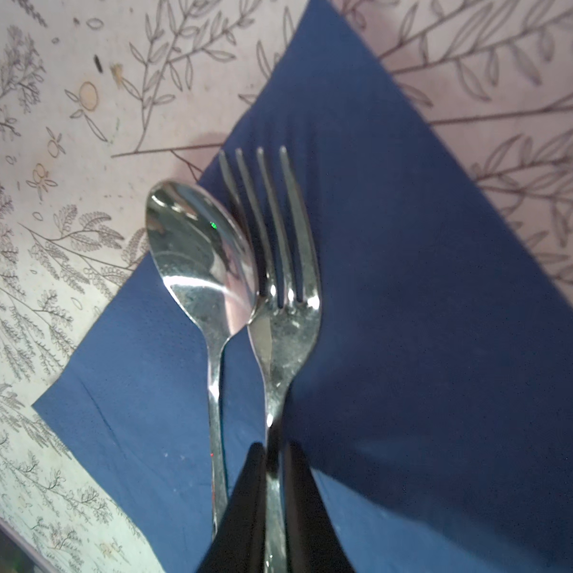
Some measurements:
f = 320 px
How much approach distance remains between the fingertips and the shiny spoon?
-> 1.7 cm
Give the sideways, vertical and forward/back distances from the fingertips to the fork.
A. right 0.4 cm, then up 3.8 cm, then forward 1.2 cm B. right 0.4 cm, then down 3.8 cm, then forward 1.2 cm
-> A. right 0.4 cm, then up 3.8 cm, then forward 1.2 cm
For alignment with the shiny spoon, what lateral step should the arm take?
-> left 1.9 cm
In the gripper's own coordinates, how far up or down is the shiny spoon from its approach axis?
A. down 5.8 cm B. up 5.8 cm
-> B. up 5.8 cm
